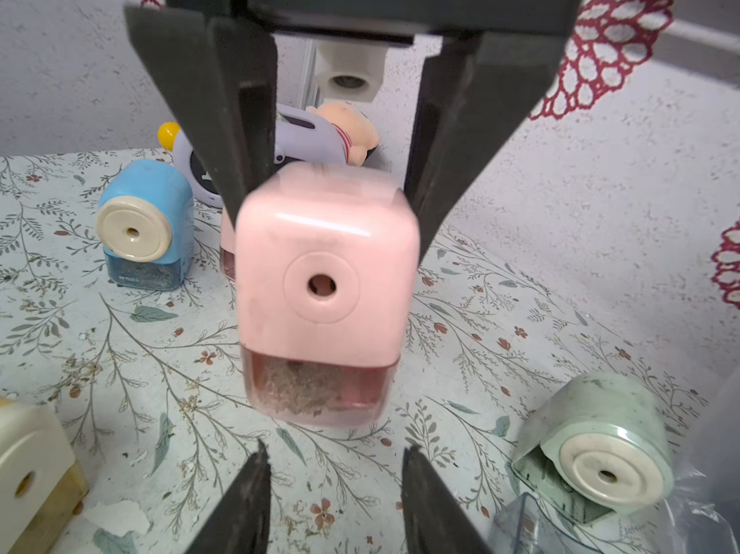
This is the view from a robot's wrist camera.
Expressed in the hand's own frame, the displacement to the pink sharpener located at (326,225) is 0.1 in left, 2.5 in up and 0.8 in forward.
